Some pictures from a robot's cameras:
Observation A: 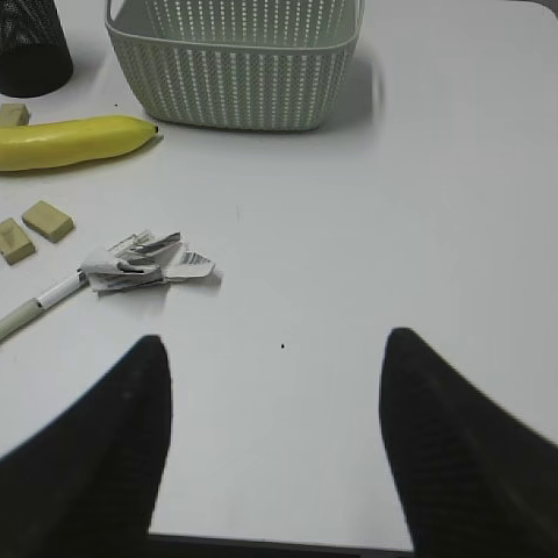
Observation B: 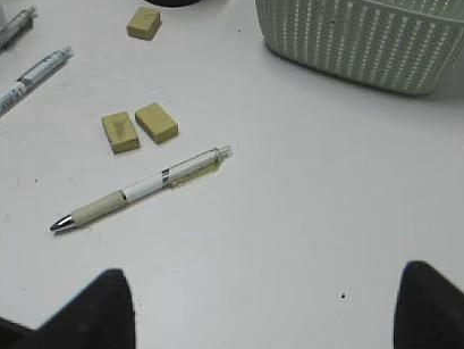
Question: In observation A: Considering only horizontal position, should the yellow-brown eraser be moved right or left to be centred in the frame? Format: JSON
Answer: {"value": "right"}

